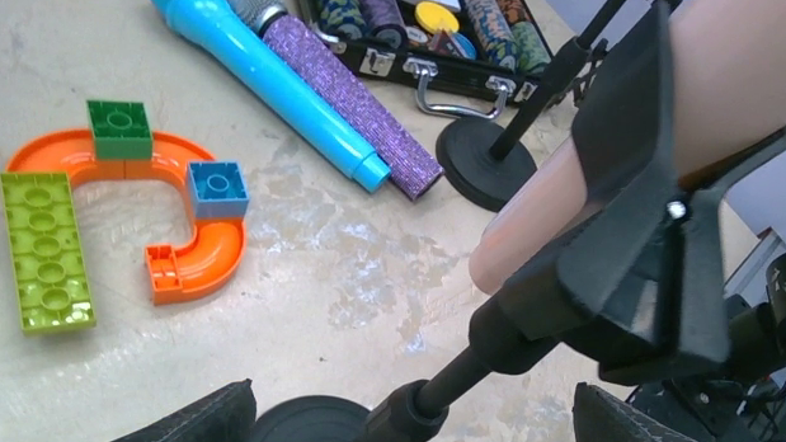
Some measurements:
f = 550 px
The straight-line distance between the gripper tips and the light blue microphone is 34.6 centimeters.
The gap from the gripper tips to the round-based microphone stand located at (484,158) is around 40.8 centimeters.
